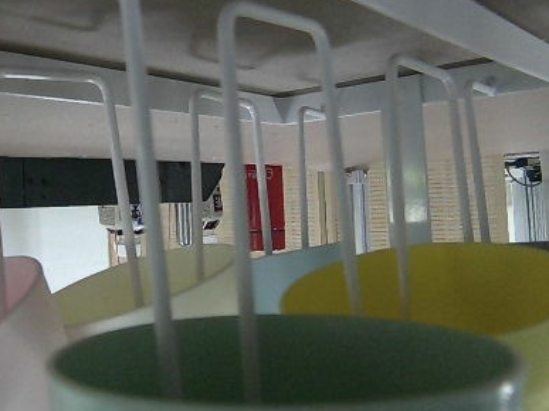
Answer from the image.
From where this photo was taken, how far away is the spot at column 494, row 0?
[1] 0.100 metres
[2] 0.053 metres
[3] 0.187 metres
[3]
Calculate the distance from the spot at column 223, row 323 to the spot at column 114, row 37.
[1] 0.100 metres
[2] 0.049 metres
[1]
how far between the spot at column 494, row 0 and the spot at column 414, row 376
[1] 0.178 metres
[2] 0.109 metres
[2]
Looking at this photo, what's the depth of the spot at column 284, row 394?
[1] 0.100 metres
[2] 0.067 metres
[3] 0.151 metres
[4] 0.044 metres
[3]
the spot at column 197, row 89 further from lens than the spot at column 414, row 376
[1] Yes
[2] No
[1]
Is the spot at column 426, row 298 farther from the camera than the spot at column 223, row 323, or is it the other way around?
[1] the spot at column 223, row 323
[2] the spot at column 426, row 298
[2]
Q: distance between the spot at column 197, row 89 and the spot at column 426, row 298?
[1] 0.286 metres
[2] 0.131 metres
[2]
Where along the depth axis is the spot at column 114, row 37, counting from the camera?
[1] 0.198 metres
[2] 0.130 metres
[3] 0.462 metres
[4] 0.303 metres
[1]
